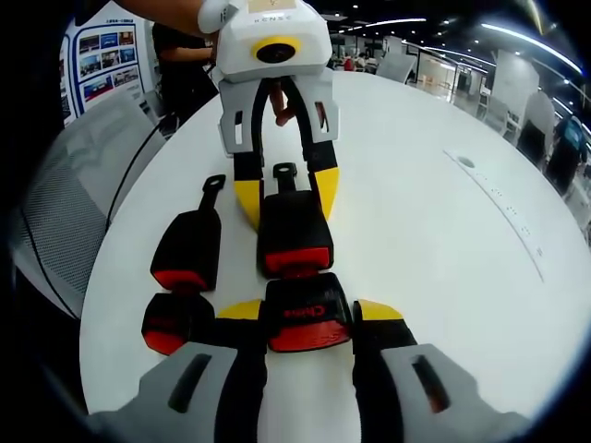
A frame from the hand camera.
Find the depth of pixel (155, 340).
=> It's 3.1 inches away.
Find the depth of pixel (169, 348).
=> It's 3.1 inches away.
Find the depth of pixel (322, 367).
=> It's 3.7 inches away.
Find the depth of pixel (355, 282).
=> It's 5.3 inches away.
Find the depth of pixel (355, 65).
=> It's 139.6 inches away.
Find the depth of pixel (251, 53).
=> It's 3.6 inches away.
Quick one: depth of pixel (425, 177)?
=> That's 8.8 inches.
